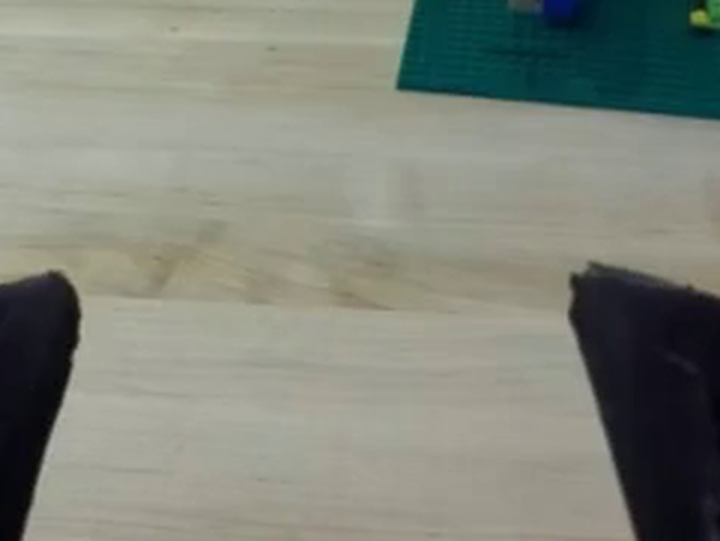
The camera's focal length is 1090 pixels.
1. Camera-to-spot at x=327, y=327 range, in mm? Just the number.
394
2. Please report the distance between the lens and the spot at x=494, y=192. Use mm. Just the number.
452
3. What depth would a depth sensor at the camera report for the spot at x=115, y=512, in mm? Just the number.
335
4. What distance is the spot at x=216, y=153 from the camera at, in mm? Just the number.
468
